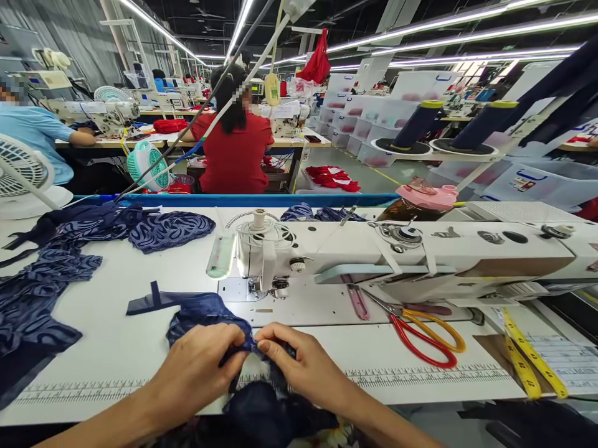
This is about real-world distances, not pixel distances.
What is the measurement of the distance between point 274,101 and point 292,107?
3.605 ft

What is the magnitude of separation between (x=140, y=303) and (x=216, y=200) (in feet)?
1.553

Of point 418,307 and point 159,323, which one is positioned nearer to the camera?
point 159,323

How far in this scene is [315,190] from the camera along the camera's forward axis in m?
1.780

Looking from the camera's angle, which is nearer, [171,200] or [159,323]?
[159,323]

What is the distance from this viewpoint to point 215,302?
1.032 feet

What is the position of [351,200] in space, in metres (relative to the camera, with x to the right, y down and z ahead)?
(0.193, -0.124, 0.845)

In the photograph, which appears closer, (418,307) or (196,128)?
(418,307)

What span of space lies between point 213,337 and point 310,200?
679 mm

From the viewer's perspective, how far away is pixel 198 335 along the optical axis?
0.713 ft

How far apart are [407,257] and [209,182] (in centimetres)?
99.4

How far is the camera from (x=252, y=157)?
952 millimetres

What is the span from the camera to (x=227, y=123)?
0.777 metres

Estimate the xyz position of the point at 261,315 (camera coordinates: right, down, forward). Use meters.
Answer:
(-0.068, 0.219, 0.349)

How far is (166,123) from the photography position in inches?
42.69

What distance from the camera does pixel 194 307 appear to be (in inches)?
11.68

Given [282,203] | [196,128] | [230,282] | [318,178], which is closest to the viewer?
[230,282]

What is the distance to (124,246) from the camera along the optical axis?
1.268 feet

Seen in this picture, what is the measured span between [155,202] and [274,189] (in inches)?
64.07

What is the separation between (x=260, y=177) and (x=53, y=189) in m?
0.877

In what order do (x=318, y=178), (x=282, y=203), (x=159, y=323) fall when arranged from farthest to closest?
(x=318, y=178) > (x=282, y=203) > (x=159, y=323)

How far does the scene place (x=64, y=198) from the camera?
0.440 metres

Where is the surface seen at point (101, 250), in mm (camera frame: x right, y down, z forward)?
(-454, 83, 360)
